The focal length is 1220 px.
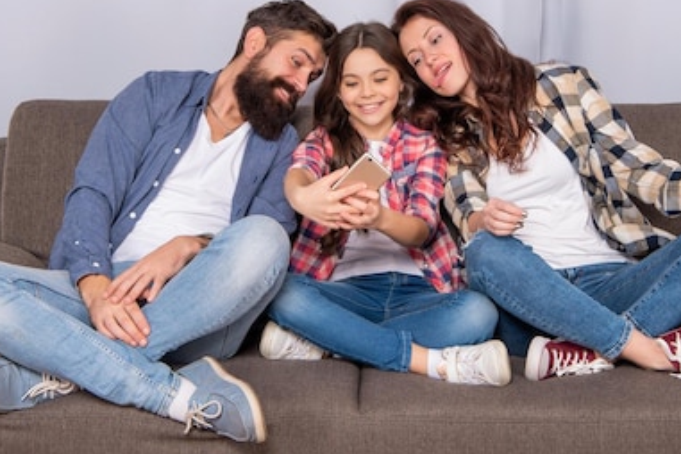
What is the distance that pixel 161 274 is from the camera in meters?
2.34

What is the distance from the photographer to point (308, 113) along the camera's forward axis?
2.77m

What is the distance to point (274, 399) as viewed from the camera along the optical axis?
214 cm

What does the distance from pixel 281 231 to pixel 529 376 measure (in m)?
0.53

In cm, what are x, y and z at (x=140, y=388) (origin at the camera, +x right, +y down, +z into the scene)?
(-34, 28, 211)

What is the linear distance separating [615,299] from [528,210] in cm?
27

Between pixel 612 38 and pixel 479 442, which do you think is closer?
pixel 479 442

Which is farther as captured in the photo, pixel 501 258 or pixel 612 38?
pixel 612 38

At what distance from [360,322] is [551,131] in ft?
2.03

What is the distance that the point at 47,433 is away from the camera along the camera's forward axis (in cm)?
211

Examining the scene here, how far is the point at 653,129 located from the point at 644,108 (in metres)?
0.07

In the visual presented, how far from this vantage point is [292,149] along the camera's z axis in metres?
2.63

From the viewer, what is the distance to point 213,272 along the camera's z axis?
2223 millimetres

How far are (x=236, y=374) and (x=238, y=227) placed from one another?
270mm

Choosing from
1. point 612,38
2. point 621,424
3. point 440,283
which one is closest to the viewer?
point 621,424

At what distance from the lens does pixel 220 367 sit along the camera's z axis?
2.20 meters

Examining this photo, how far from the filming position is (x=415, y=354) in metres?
2.29

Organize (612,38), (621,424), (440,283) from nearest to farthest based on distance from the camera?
1. (621,424)
2. (440,283)
3. (612,38)

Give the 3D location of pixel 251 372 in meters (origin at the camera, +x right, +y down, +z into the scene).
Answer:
(-0.16, 0.27, 2.28)

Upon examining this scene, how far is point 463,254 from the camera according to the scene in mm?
2501

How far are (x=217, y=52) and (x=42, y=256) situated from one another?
0.88m

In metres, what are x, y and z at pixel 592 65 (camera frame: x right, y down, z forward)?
(0.70, -0.45, 3.38)

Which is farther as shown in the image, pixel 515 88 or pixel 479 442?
pixel 515 88
